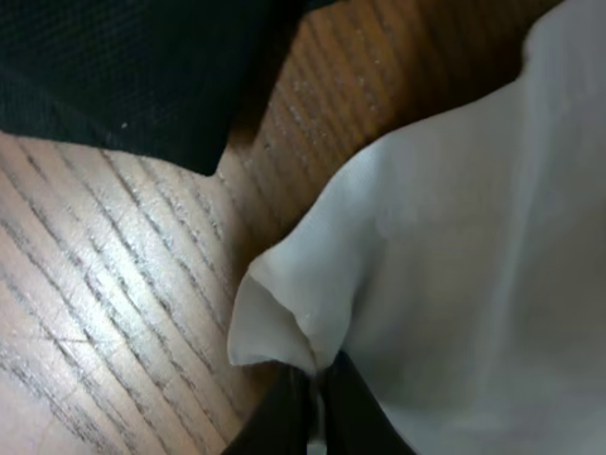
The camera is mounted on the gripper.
Question: Tell me the distance from the camera to the point at (x=277, y=196). Use a full sentence.
Answer: The estimated depth of the point at (x=277, y=196) from the camera is 0.087 m.

Question: i need the depth for the point at (x=328, y=128)
Use a full sentence.
Answer: Along the camera's viewing axis, the point at (x=328, y=128) is 0.083 m out.

Question: What's the z-distance of the point at (x=570, y=65) from the camera? Use a full sentence.
Answer: The photo places the point at (x=570, y=65) at a depth of 0.081 m.

Question: What's the camera depth reading for the point at (x=100, y=264)? Use a full sentence.
Answer: The point at (x=100, y=264) is at a depth of 0.089 m.

